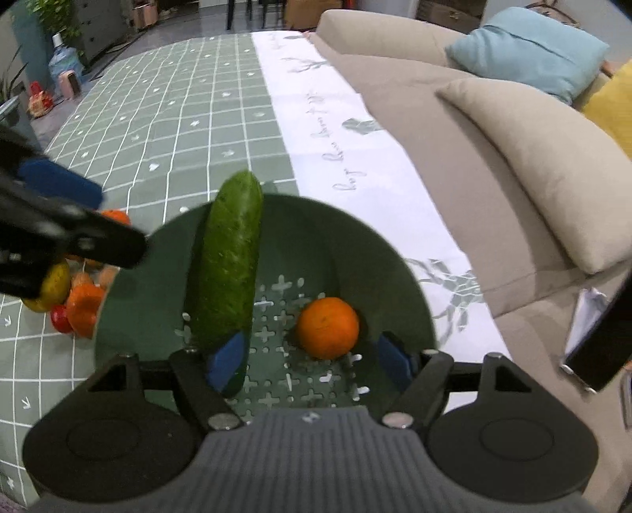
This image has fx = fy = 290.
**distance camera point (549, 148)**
The camera is 293 mm from point (549, 148).

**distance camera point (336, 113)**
The camera is 417 mm from point (336, 113).

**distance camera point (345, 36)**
The camera is 648 mm from point (345, 36).

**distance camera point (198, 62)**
The camera is 544 mm from point (198, 62).

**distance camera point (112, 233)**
The camera is 95 mm from point (112, 233).

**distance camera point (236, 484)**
The camera is 38 mm from point (236, 484).

